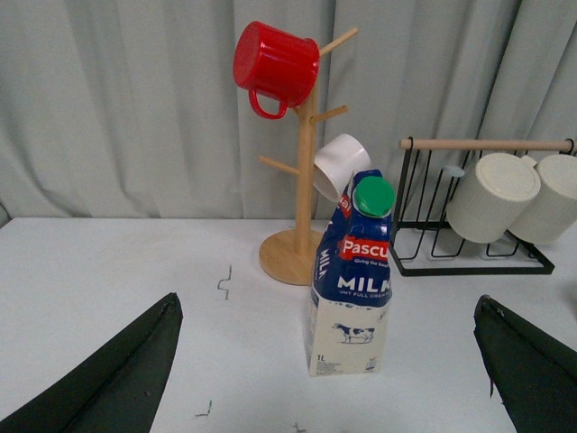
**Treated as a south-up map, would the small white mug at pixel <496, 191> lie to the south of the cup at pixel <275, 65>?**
No

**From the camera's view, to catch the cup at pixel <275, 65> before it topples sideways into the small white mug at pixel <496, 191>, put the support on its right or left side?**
Right

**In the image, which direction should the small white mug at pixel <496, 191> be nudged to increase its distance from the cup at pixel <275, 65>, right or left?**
Right

